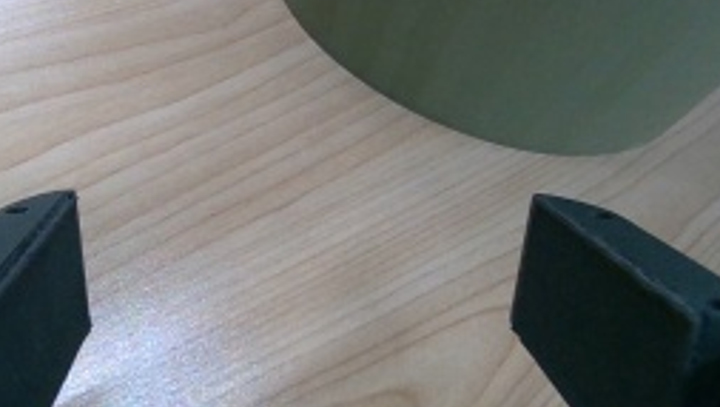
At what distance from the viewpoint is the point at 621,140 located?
20.8 centimetres

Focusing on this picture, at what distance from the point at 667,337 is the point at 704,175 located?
0.161 m

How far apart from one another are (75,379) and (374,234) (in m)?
0.081

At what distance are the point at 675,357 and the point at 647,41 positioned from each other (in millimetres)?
116

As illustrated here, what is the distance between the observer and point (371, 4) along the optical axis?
0.182m

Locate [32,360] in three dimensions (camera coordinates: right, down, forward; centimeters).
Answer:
(-4.4, 2.1, 7.6)

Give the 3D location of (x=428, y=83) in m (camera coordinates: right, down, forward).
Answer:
(0.019, -0.034, 0.188)

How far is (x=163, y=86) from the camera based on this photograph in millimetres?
172

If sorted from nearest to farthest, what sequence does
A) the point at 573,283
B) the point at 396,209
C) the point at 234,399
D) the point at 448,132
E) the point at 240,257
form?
the point at 573,283, the point at 234,399, the point at 240,257, the point at 396,209, the point at 448,132

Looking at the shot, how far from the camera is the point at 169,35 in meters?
0.186

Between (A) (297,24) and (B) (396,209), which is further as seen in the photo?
(A) (297,24)

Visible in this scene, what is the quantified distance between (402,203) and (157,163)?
2.59 inches

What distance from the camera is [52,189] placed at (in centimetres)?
14.0

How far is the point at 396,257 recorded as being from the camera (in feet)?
0.520

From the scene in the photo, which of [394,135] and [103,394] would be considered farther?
[394,135]

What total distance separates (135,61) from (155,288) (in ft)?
0.250

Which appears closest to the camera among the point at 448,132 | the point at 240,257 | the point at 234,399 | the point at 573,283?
the point at 573,283

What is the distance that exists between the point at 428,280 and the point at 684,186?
0.341 ft

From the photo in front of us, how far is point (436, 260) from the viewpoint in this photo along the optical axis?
0.162 meters

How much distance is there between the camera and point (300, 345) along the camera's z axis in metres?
0.135

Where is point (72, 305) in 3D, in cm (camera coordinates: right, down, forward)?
(-4.6, 1.6, 9.2)

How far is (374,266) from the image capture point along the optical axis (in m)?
0.155
